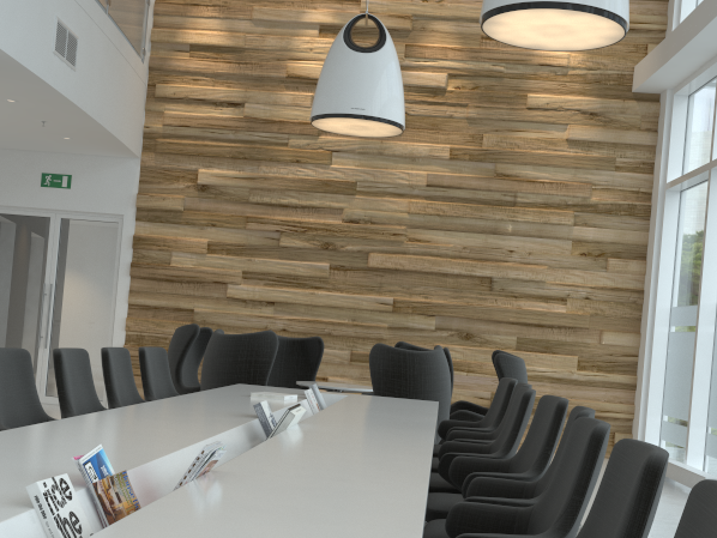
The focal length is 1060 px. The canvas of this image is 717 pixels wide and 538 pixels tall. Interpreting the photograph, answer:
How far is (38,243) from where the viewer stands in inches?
525

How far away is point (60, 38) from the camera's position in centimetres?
953

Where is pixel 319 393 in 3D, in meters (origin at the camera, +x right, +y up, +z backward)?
(-0.27, -0.86, -7.32)

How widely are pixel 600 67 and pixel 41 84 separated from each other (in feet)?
21.2

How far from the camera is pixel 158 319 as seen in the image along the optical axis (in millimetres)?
12972

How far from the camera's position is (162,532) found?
85.7 inches

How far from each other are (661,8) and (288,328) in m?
5.77

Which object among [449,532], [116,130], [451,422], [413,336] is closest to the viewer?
[449,532]

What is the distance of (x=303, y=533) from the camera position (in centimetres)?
228

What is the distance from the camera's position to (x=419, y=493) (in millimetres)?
3042

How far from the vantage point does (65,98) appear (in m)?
9.89

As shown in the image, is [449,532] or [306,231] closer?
[449,532]

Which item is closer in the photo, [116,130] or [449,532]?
[449,532]

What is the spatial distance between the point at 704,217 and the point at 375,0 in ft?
15.4

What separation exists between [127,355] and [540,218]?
676 cm

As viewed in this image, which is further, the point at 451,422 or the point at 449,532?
the point at 451,422

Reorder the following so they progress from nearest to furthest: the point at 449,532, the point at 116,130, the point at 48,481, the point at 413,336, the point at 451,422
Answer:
the point at 48,481 → the point at 449,532 → the point at 451,422 → the point at 116,130 → the point at 413,336

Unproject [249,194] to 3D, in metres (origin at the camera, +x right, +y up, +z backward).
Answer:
(-1.31, 0.89, -12.93)

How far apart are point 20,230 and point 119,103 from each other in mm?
2629

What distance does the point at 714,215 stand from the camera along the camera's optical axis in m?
10.5

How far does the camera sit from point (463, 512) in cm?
369

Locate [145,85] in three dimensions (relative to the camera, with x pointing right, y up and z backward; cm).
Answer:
(-259, 223, -1319)

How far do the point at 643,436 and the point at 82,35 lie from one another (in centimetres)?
733
